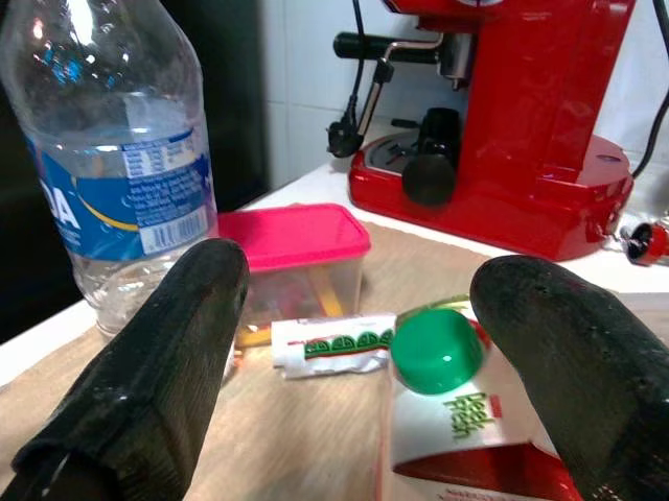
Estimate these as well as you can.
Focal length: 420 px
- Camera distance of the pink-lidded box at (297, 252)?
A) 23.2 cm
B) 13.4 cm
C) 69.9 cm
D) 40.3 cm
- A
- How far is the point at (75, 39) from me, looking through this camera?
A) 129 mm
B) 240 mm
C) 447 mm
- A
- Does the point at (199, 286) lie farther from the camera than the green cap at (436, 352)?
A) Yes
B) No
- B
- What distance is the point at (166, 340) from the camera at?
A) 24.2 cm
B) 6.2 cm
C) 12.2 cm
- B
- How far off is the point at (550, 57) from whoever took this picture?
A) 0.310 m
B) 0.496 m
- A
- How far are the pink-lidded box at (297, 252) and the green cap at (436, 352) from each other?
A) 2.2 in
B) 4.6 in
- B
